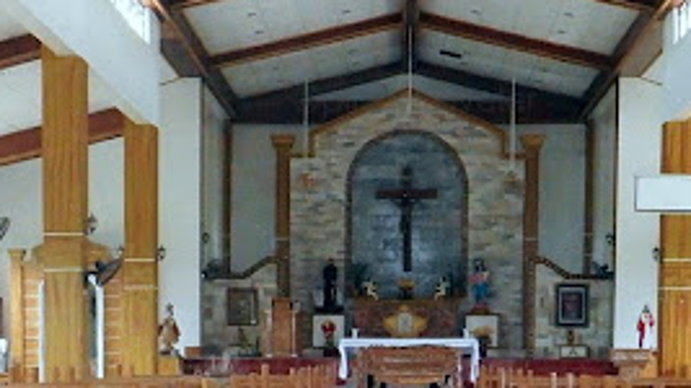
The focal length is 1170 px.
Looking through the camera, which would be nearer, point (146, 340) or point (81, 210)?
point (81, 210)

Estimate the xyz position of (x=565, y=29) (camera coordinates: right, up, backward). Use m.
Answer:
(3.35, 2.49, -18.05)

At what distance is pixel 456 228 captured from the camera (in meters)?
23.1

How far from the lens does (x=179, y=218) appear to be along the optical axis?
20.0 metres

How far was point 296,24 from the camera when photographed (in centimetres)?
1865

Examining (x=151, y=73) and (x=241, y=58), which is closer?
(x=151, y=73)

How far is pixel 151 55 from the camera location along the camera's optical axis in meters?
16.4

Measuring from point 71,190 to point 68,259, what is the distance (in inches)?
29.2

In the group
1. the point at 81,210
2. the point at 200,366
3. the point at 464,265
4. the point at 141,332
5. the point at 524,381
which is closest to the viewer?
the point at 524,381

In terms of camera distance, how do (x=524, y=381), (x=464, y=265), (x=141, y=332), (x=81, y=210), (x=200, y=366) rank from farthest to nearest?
(x=464, y=265) → (x=200, y=366) → (x=141, y=332) → (x=81, y=210) → (x=524, y=381)

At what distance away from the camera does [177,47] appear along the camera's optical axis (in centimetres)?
1787

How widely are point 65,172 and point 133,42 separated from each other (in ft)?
11.3

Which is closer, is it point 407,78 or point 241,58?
point 241,58

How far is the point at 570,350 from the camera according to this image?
21096 millimetres

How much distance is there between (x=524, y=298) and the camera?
2237 centimetres

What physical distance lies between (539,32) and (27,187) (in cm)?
958

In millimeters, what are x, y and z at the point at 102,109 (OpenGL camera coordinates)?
(-4086, 1401, -19746)

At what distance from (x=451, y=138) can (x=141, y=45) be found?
28.5 ft

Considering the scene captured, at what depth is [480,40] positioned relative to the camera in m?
19.6

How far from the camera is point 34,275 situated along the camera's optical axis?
21.1m

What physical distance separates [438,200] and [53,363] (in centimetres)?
1217

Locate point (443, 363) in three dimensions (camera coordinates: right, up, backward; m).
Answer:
(1.39, -2.41, -16.46)

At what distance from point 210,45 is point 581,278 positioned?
8102mm
